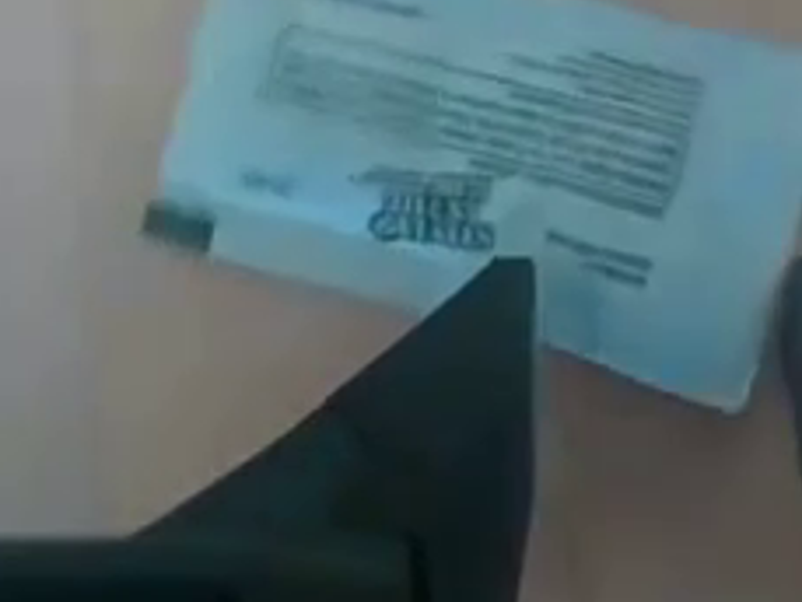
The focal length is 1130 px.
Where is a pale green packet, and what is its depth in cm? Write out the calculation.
Location: (446, 117)
Endpoints: (194, 60), (792, 238)
Size in the image = sqrt((792 - 194)**2 + (238 - 60)**2) = 624 px
Physical size ~ 6.3 cm
Distance from the camera = focal length * physical size / size in the image = 1130 * 6.3 / 624 = 11.4 cm
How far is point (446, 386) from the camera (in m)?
0.077
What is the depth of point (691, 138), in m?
0.113
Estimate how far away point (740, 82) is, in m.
0.114
